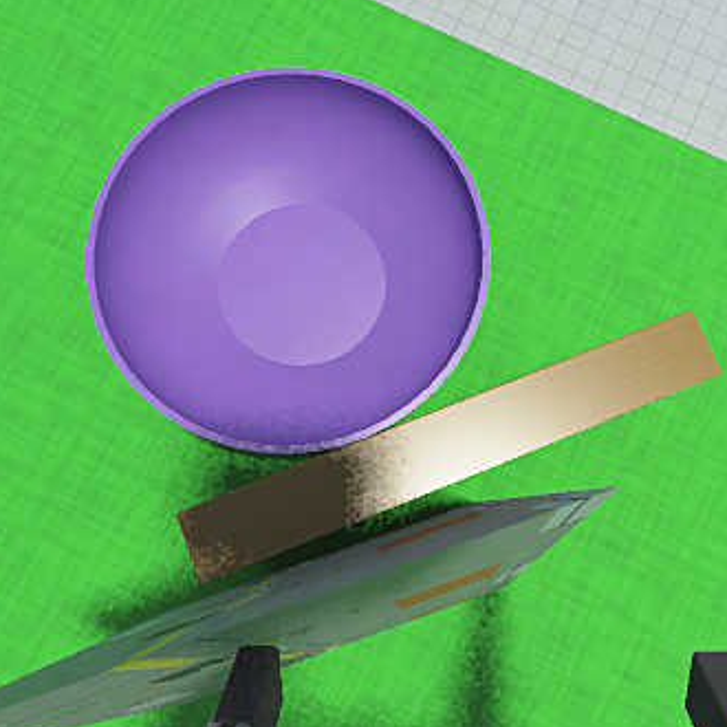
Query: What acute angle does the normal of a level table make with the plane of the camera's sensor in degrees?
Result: 79°
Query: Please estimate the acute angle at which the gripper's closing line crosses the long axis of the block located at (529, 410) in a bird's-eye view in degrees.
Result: 22°
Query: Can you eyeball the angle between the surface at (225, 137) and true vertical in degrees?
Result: 43°
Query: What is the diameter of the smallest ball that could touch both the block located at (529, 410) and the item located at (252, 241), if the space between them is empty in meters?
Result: 0.005 m
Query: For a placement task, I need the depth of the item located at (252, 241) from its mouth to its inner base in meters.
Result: 0.041 m
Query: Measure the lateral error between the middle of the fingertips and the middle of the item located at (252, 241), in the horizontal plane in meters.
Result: 0.144 m
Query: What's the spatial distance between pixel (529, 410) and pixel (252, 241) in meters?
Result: 0.164 m
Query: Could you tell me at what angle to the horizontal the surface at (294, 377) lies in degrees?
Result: 23°
